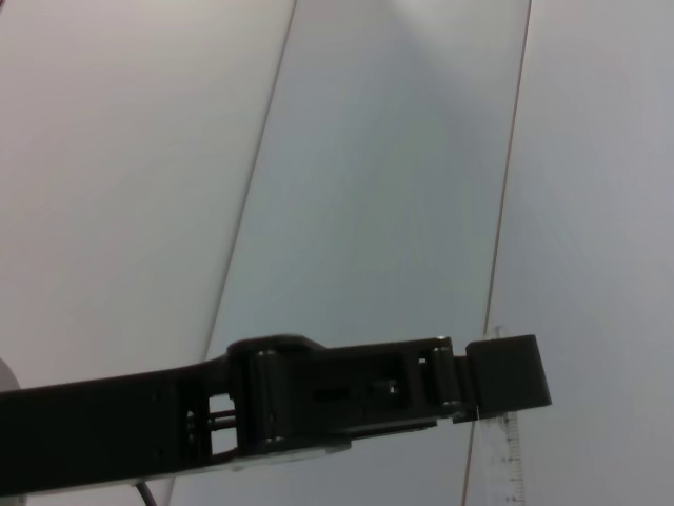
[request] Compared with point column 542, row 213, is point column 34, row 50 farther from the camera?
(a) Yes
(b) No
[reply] a
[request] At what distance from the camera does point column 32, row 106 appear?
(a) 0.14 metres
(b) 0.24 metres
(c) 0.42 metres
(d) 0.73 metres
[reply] d
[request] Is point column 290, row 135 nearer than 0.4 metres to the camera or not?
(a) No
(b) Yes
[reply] a
